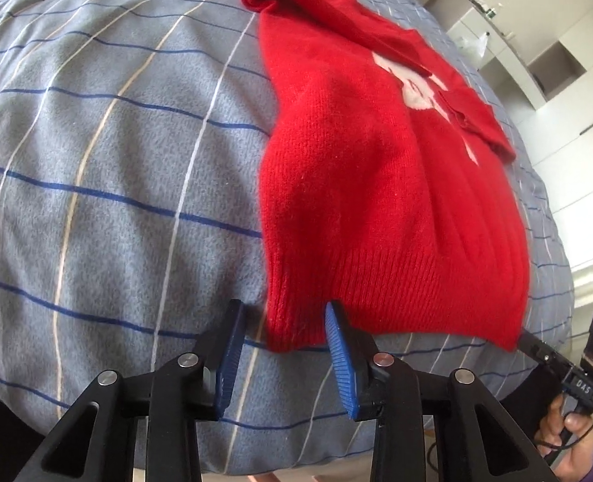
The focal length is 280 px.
Between the red sweater near (378, 172) and the bed near (88, 163), the distance is 14.7 centimeters.
From the viewpoint of this photo, the surface at (402, 247) is 14.0 centimeters away.
Between the surface at (126, 392) and the surface at (392, 263), the distance is 13.1 centimeters.
Weighing the red sweater near (378, 172) against the surface at (186, 245) for camera distance, the nearer is the surface at (186, 245).
Seen from the camera, the surface at (217, 271) lies at a depth of 11.4 centimeters.
Along the camera's viewing axis, the bed near (88, 163) is 9.3 centimeters out.
